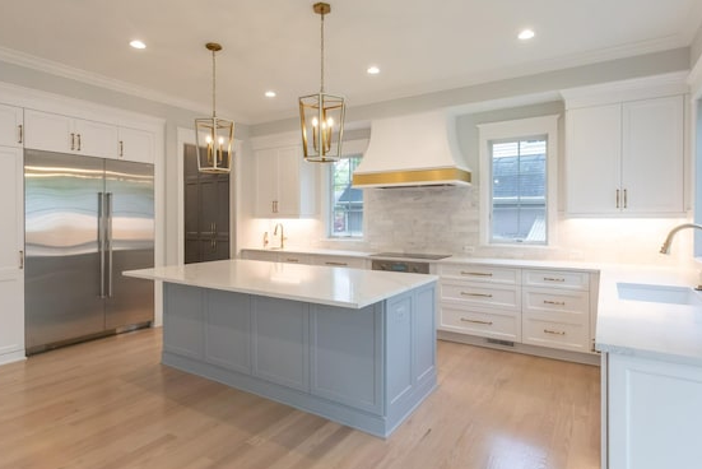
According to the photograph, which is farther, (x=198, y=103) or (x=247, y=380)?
(x=198, y=103)

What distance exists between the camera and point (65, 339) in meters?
4.15

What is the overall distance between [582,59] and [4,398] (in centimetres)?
545

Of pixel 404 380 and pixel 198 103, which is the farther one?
pixel 198 103

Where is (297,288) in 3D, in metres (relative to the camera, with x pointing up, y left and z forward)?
(-0.35, 0.34, 2.61)

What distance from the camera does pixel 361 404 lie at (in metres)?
2.56

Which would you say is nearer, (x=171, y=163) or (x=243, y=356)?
(x=243, y=356)

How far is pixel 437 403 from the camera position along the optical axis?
9.58 feet

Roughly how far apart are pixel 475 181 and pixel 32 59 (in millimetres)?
4539

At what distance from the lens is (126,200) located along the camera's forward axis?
4618mm

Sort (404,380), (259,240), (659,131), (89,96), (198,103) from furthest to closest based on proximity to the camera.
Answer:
1. (259,240)
2. (198,103)
3. (89,96)
4. (659,131)
5. (404,380)

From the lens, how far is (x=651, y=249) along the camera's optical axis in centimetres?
383

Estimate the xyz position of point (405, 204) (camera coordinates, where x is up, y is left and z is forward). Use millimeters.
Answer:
(366, -680, 5147)

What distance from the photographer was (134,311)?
4.72m

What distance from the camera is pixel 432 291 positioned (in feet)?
10.2

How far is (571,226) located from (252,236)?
4.21 meters

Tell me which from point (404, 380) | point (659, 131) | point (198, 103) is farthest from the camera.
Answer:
point (198, 103)

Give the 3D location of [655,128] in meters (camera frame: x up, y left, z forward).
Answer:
(0.90, -2.58, 3.54)

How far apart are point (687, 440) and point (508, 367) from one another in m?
2.49

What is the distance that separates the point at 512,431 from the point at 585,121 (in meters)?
2.84

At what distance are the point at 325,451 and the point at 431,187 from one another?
134 inches

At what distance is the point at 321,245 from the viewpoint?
19.3 feet

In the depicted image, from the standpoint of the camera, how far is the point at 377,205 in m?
5.35
